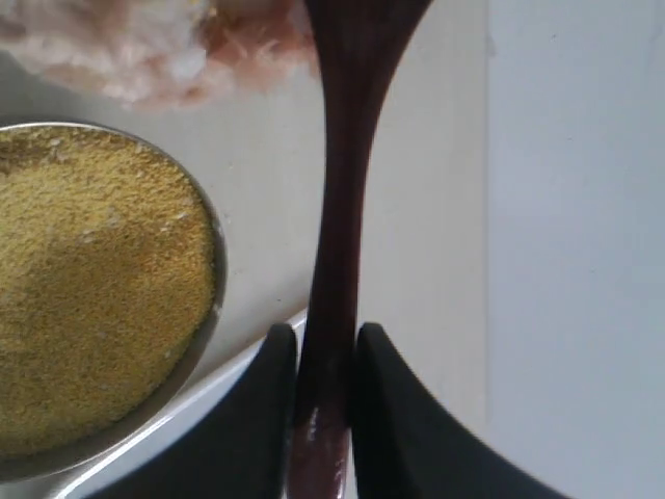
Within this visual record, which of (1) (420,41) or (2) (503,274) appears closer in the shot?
(1) (420,41)

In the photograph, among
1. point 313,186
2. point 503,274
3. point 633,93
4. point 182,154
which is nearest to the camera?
point 182,154

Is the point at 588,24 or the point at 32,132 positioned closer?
the point at 32,132

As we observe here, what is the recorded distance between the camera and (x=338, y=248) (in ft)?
0.335

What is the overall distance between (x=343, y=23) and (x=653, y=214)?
48.0 cm

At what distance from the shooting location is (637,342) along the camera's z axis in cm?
54.4

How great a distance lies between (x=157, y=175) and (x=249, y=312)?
0.580ft

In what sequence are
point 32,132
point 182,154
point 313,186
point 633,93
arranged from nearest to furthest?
point 32,132 < point 182,154 < point 313,186 < point 633,93

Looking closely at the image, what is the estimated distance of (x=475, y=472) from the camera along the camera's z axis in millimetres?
65

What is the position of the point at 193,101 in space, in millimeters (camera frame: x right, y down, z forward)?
(-80, -74, 302)

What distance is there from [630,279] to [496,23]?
0.940 ft

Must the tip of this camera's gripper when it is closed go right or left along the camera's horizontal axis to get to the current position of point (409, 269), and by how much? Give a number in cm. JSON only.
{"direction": "right", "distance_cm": 8.3}

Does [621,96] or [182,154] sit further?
[621,96]

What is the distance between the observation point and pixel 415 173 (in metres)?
0.493

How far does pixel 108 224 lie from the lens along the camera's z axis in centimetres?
22.8

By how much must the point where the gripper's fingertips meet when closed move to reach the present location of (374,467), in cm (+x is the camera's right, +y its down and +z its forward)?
(0.8, 0.8, -3.4)

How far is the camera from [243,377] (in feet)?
0.297

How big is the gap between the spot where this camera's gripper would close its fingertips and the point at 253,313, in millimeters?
270

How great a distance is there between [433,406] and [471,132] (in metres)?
0.506

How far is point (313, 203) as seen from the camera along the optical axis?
400 millimetres

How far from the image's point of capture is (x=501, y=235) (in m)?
0.609

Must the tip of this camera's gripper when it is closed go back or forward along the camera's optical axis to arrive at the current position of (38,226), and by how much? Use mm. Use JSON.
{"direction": "forward", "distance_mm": 88}

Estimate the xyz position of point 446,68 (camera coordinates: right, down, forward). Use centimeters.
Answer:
(11.0, -15.1, 48.7)

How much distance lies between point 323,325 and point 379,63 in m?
0.052

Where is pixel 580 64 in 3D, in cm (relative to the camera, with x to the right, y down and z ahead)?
(22.3, -14.5, 46.2)

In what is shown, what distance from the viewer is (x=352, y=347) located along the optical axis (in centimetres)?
10.5

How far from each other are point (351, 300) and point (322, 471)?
34mm
